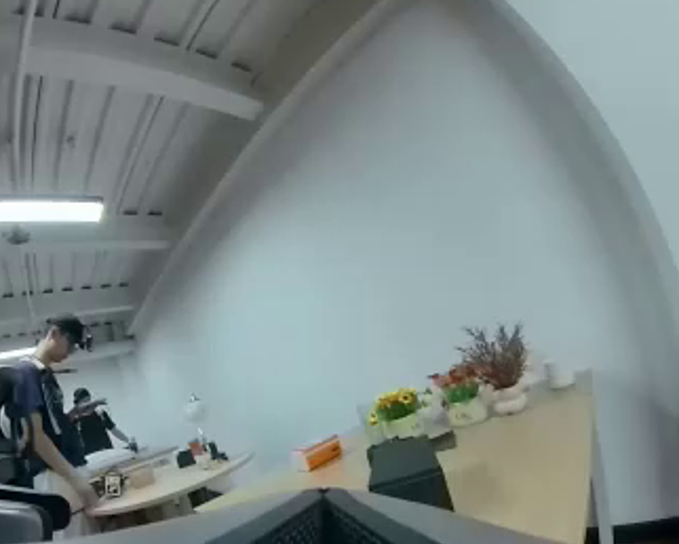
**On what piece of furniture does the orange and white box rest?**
On a table

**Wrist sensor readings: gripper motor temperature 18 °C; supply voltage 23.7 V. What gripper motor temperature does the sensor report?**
The reported gripper motor temperature is 18 °C.

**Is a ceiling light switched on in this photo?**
Yes, a ceiling light is switched on.

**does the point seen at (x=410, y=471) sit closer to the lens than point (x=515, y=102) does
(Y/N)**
Y.

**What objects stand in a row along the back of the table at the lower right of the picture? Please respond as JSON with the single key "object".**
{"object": "potted flowers and plants"}

